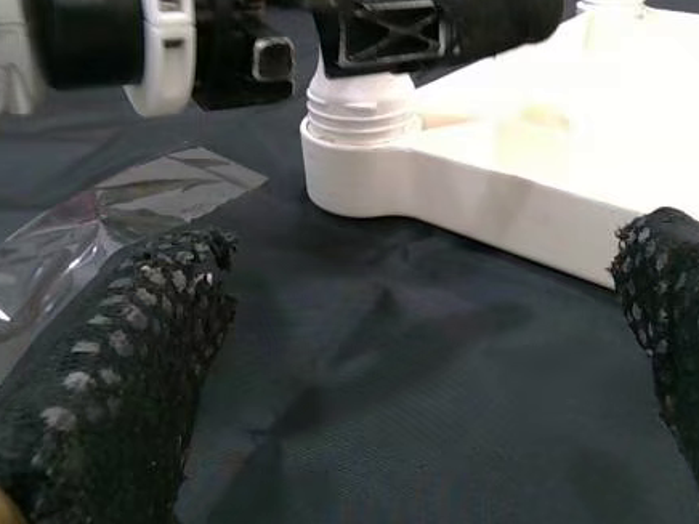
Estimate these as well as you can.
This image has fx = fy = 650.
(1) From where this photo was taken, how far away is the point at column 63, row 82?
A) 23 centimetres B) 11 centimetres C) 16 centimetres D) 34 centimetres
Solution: C
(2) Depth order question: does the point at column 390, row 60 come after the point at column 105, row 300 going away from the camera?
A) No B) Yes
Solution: B
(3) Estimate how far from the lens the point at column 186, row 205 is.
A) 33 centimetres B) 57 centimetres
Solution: A
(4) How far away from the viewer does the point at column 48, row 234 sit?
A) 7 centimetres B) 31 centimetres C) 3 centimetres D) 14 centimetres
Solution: B
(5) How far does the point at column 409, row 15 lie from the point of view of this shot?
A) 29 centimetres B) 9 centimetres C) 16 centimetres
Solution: C
